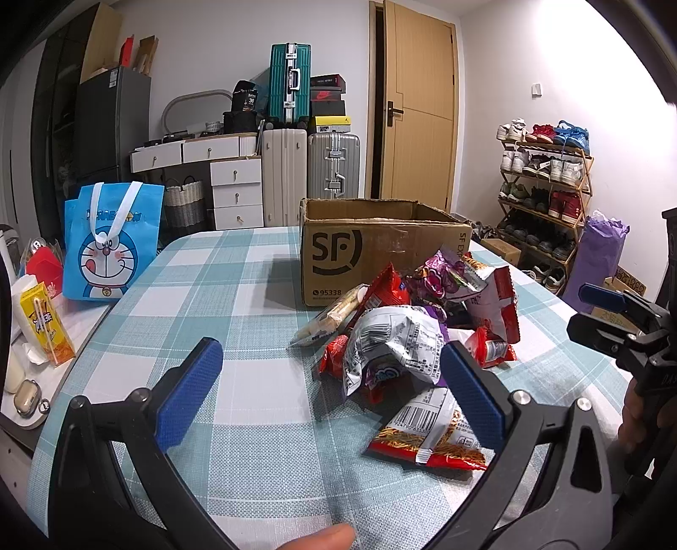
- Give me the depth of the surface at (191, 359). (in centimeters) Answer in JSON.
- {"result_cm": 8.4}
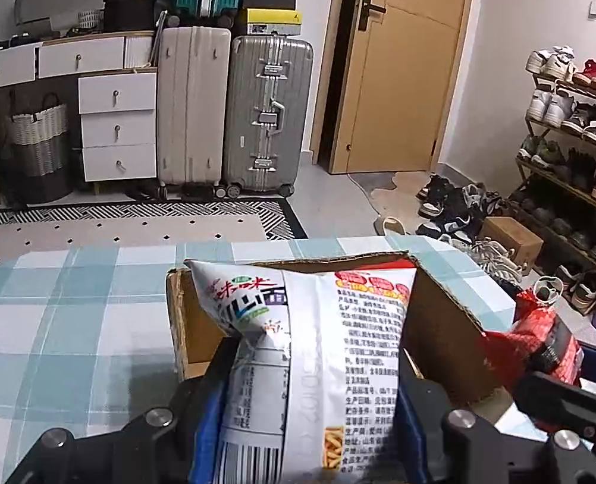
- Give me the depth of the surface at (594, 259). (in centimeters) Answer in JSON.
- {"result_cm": 113.0}
